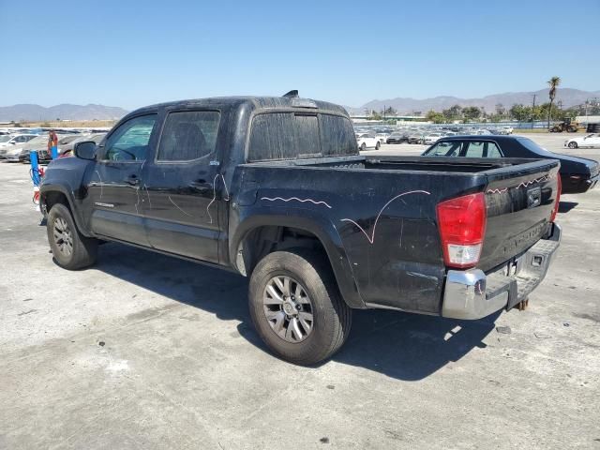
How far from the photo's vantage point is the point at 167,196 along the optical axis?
4.51 meters

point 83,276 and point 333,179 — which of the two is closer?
point 333,179

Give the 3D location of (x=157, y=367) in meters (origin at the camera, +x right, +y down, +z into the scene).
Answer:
(-1.08, 1.08, 3.71)

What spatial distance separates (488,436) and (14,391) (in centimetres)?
310

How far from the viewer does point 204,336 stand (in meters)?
4.27

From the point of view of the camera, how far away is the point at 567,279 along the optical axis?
576cm

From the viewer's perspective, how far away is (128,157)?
5.12m

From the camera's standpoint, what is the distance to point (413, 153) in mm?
28578

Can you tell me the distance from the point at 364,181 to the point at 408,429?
1.53 meters

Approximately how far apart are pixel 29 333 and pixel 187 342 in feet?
4.82

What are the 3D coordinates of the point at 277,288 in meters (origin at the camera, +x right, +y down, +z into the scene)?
(-0.17, 0.49, 3.79)

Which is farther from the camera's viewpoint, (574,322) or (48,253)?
(48,253)

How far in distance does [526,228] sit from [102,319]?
12.4 feet

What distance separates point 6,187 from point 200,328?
47.6ft

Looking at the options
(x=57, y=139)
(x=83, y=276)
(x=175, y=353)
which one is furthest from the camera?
(x=57, y=139)

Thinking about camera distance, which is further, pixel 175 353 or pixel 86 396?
pixel 175 353

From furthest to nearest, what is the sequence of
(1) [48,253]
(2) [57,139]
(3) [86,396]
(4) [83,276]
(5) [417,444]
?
(2) [57,139], (1) [48,253], (4) [83,276], (3) [86,396], (5) [417,444]

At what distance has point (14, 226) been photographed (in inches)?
373

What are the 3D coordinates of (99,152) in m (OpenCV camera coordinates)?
(-2.21, -0.80, 5.45)

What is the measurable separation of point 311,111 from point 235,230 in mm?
1543

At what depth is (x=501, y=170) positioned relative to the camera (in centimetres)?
310

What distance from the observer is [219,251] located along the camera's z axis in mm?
4164

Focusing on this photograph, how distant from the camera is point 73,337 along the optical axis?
4.27 metres
